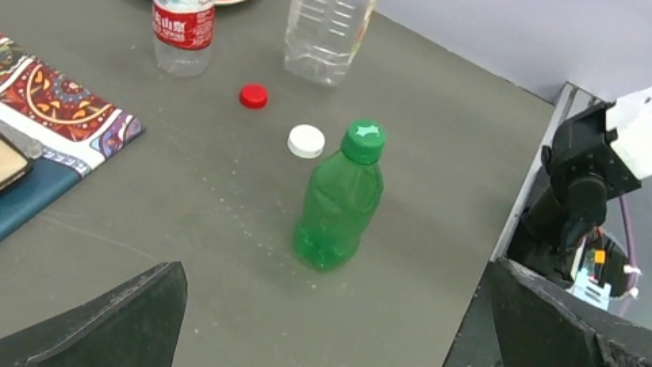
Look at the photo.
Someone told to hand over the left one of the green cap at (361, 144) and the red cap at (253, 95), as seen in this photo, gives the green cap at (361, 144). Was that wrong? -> yes
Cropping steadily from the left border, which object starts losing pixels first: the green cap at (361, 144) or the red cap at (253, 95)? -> the red cap
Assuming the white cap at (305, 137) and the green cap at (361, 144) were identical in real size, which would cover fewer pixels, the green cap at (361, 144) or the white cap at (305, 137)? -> the white cap
